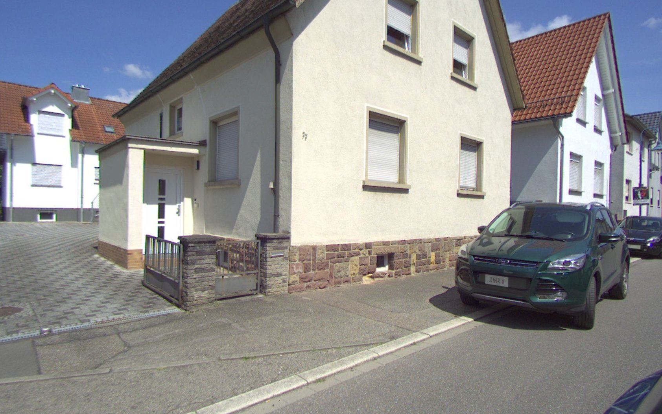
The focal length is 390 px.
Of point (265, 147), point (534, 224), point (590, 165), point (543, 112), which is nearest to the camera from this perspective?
point (265, 147)

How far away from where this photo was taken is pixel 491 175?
37.6ft

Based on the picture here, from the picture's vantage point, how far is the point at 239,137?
25.4 ft

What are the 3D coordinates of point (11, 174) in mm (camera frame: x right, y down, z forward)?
(-17194, -1666, 20121)

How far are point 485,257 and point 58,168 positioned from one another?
79.4 ft

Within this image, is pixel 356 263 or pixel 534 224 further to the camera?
pixel 534 224

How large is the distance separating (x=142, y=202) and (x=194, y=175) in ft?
4.44

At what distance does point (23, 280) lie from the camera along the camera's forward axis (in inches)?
261

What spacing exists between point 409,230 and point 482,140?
4081 mm

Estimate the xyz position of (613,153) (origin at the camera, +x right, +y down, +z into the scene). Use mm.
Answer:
(14163, -2584, 20512)

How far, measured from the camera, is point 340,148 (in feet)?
23.8

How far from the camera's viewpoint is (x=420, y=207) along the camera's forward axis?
29.7 ft

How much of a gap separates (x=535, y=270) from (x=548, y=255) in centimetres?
26

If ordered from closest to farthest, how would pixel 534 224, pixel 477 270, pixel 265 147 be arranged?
pixel 477 270
pixel 265 147
pixel 534 224

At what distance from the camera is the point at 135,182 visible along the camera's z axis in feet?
25.7

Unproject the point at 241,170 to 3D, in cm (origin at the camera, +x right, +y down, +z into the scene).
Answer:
(-178, -69, 766)

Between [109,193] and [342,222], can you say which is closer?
[342,222]

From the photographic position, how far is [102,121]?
24.5 metres

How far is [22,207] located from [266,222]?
68.1 feet

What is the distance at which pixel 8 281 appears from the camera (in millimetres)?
6462

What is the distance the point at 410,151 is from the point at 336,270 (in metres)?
3.26

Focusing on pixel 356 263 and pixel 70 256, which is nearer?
pixel 356 263

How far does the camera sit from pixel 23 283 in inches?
247
